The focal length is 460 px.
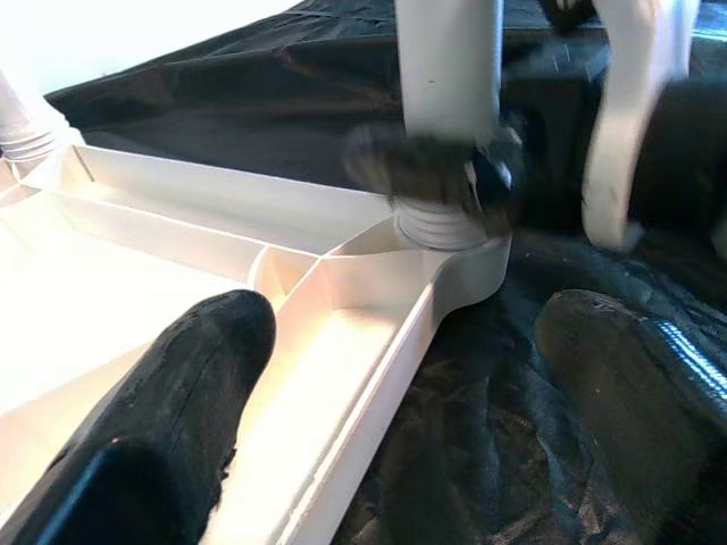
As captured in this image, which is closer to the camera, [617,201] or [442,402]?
[617,201]

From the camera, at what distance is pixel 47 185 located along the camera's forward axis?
311mm

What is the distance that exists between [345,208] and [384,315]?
0.06 metres

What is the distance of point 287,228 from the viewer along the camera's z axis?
0.26 meters

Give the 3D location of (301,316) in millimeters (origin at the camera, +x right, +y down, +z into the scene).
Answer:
(-28, 19, 190)

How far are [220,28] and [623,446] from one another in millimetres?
705

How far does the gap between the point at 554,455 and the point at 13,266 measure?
0.30 m

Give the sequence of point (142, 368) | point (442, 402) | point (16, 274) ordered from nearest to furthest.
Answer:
point (142, 368) < point (442, 402) < point (16, 274)

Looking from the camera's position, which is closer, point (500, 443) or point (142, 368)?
point (142, 368)

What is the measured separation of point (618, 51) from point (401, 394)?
0.12 meters

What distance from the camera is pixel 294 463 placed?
0.16 m

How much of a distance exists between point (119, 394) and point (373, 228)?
15.3cm

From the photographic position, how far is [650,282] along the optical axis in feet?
0.69

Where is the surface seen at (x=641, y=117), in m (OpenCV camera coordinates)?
(0.070, -0.039, 0.120)

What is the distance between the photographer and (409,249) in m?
0.20

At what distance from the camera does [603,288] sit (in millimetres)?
210

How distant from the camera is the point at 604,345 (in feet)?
0.26

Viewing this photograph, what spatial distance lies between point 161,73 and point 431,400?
439mm

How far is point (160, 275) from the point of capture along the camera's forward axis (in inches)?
9.64

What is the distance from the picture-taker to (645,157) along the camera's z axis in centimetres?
12.2

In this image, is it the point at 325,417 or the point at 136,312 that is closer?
the point at 325,417

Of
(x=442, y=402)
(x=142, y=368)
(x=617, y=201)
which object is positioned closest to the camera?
(x=142, y=368)

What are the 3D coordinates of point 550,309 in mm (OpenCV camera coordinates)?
(38, 9, 99)
